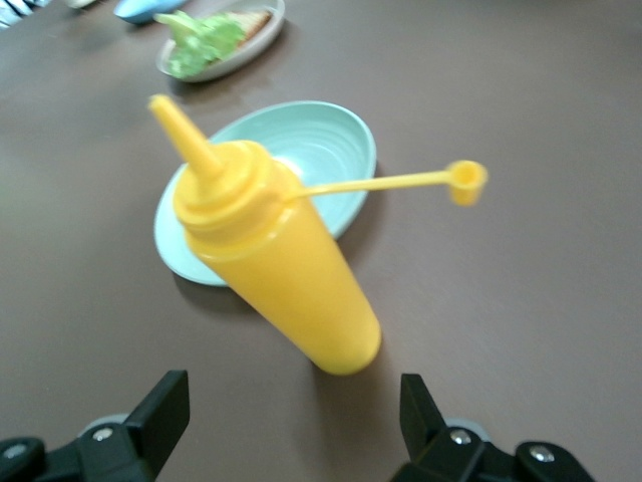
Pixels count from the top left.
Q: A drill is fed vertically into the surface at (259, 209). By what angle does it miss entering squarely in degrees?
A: 71
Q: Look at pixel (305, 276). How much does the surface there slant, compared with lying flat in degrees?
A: 88
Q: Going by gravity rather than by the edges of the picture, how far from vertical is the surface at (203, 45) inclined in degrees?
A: 74
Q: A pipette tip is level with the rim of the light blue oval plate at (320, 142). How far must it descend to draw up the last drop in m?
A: 0.02
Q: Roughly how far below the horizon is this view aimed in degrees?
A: 49
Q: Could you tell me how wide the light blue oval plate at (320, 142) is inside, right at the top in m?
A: 0.19
